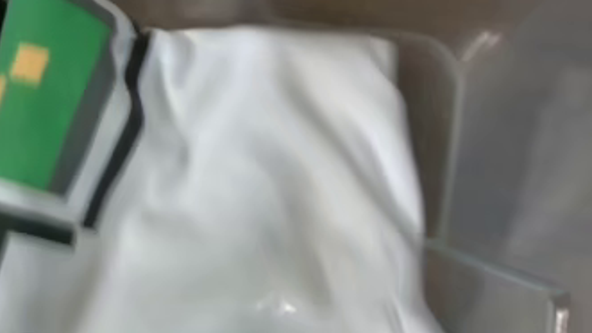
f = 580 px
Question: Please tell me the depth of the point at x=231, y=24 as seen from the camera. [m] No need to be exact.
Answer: 0.19

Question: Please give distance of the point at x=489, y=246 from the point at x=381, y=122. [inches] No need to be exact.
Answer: 3

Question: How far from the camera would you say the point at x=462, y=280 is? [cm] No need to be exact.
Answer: 21

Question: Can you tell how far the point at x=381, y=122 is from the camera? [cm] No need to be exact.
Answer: 17

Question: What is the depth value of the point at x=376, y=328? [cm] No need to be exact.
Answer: 16

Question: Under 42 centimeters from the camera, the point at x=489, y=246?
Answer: Yep

